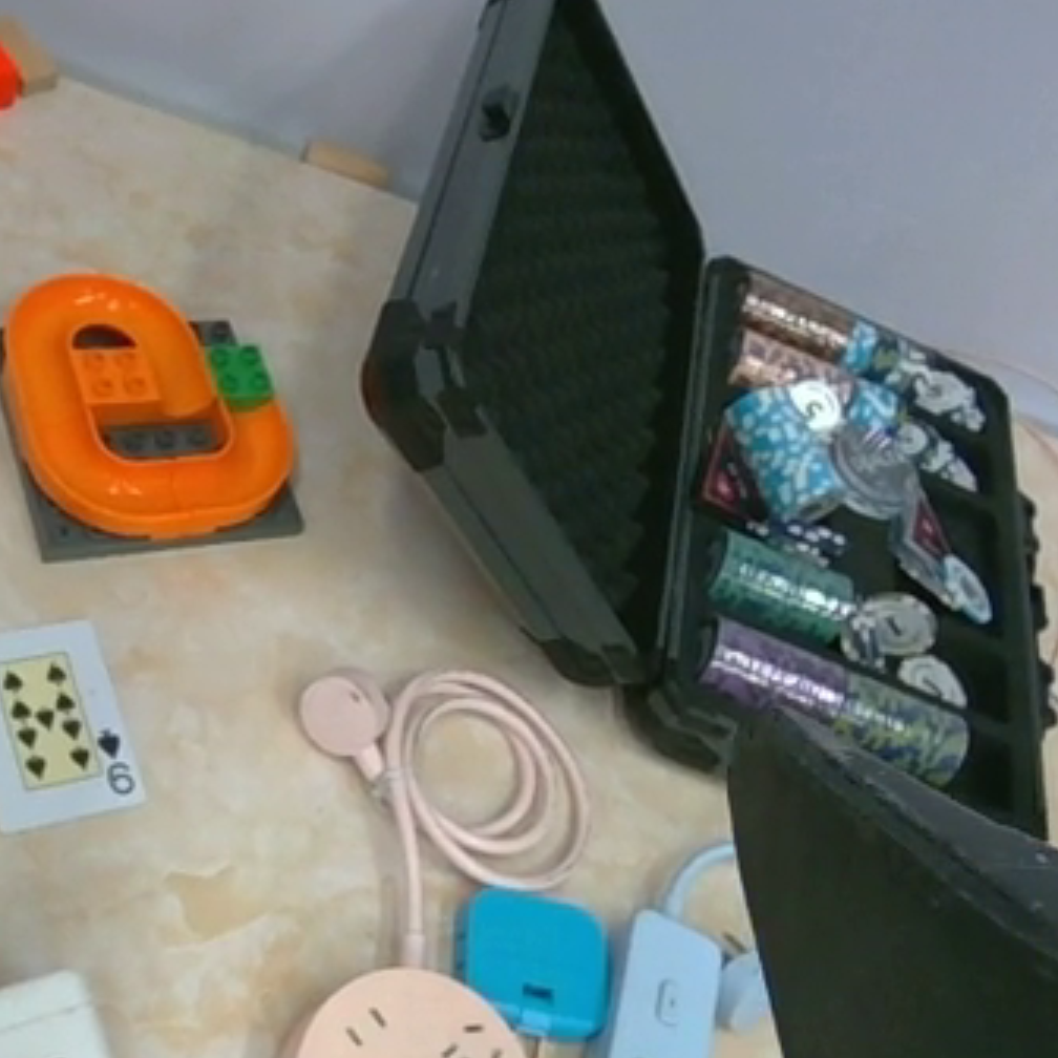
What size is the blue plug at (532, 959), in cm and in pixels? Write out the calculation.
Actual size: about 5.9 cm
Endpoints: (527, 1037), (537, 895)
Size in the image = sqrt((537 - 527)^2 + (1037 - 895)^2) = 142 px
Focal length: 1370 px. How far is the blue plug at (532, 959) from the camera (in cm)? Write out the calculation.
Distance = focal length * actual size / size in the image = 1370 * 5.9 / 142 = 56.9 cm
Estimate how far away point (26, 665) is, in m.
0.58
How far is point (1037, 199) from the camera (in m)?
0.81
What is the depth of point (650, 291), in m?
0.77
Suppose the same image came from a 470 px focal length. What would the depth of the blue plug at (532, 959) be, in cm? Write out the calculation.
Distance = focal length * actual size / size in the image = 470 * 5.9 / 142 = 19.5 cm
